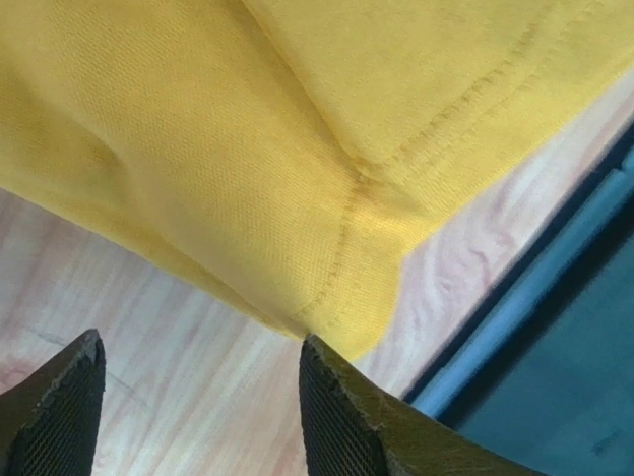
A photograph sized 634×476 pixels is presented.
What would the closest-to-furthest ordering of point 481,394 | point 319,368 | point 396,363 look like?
point 319,368 < point 396,363 < point 481,394

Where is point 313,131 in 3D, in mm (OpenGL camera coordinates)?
(-1, 21, -135)

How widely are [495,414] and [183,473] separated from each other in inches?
4.14

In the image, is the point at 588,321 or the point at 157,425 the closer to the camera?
the point at 157,425

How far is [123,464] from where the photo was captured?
189mm

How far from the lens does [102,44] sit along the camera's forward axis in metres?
0.111

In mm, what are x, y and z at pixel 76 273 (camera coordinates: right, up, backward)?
(-55, -8, -145)

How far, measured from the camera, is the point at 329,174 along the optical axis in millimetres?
141

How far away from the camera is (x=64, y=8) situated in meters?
0.107

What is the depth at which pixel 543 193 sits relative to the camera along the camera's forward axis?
180 mm

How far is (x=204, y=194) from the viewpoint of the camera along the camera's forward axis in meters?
0.129

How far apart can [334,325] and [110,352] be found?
0.057 m

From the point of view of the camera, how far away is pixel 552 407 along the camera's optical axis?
0.236 meters

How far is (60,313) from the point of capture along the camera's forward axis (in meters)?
0.150

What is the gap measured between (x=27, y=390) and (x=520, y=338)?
160 millimetres

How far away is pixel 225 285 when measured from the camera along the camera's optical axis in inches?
5.96

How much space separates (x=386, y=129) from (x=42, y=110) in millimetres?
66

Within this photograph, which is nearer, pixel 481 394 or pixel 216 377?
pixel 216 377

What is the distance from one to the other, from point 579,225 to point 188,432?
0.124 metres

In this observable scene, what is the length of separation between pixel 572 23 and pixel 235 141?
0.227 ft

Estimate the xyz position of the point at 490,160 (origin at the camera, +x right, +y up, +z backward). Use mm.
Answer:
(36, 17, -150)

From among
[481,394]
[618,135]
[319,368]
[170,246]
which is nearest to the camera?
[319,368]

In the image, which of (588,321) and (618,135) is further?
(588,321)
